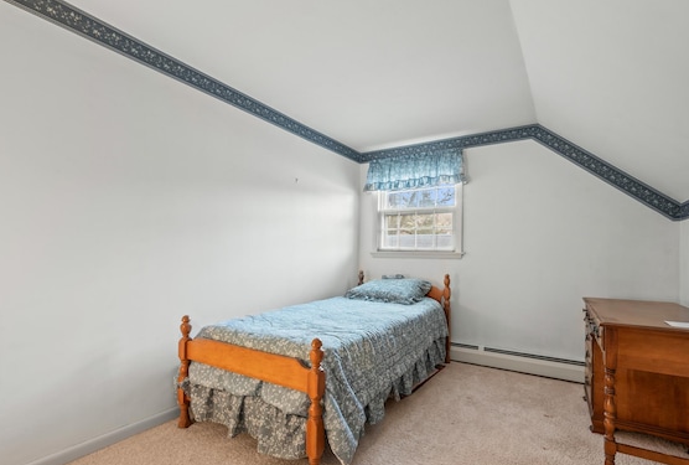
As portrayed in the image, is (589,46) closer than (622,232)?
Yes

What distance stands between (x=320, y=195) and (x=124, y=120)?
1.91 metres

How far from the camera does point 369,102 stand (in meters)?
2.90

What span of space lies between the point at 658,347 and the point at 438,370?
1.99 meters

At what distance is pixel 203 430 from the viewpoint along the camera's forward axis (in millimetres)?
2130

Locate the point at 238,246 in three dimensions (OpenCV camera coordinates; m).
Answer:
(-0.88, 0.12, 2.83)

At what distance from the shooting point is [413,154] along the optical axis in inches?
156

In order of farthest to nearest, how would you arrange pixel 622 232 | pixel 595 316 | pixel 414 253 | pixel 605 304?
pixel 414 253 → pixel 622 232 → pixel 605 304 → pixel 595 316

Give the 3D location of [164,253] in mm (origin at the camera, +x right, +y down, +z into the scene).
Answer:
(-1217, 148, 2326)

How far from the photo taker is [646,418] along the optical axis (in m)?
1.92

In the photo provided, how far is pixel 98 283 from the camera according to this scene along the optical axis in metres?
2.02

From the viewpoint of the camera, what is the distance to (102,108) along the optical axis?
6.85 feet

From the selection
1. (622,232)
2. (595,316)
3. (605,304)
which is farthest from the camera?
(622,232)

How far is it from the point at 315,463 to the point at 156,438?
1124 mm

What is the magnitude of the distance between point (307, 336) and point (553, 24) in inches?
82.1

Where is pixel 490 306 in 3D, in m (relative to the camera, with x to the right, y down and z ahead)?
(1.53, 0.78, 3.35)

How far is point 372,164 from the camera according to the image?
4204 mm

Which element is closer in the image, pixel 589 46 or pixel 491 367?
pixel 589 46

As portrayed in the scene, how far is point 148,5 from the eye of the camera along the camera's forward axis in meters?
1.92

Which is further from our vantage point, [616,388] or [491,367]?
[491,367]

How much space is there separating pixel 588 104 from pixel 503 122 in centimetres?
109

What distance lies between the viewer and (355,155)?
426 cm

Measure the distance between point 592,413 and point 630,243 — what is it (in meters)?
1.56
